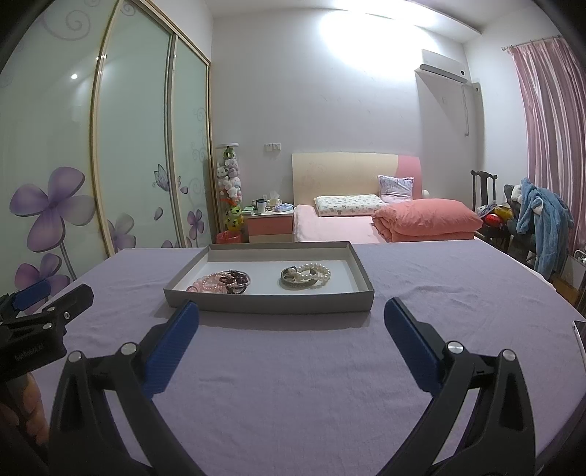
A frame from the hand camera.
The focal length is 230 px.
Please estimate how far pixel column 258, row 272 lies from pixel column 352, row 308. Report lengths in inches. 8.2 inches
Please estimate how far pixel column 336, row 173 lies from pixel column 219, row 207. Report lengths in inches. 51.6 inches
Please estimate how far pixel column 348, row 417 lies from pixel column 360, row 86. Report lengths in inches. 105.0 inches
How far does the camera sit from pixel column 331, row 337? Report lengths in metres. 0.258 metres
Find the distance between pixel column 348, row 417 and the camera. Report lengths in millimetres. 150 millimetres
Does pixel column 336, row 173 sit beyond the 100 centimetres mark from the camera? yes
